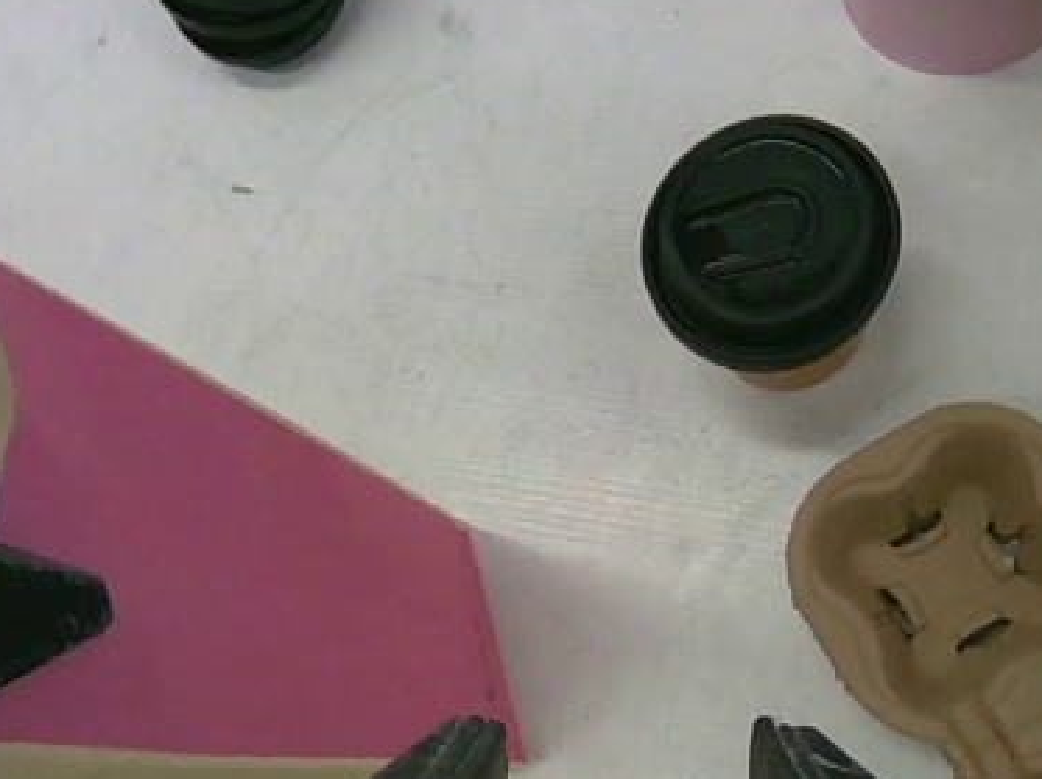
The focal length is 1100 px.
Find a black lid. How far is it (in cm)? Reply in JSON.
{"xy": [775, 221], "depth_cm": 36.6}
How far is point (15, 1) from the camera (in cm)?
57.7
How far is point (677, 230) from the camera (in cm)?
36.9
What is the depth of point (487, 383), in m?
0.49
